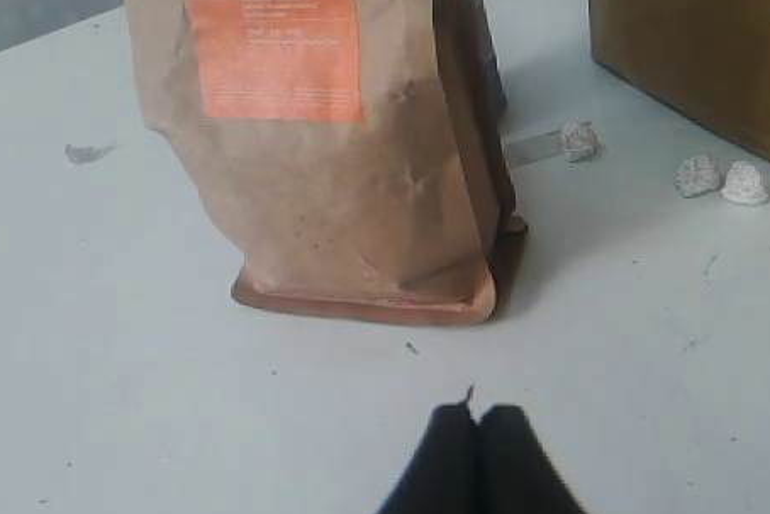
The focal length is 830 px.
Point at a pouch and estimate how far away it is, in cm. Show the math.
Position in the image: (328, 95)
Endpoints: (162, 133), (477, 50)
Apparent size = √((477 - 162)² + (133 - 50)²) = 326 px
True size ≈ 11.4 cm
Depth = focal length × true size / apparent size = 830 × 11.4 / 326 = 29.0 cm
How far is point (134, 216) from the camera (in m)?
0.434
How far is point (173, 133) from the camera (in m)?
0.294
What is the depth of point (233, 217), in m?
0.315
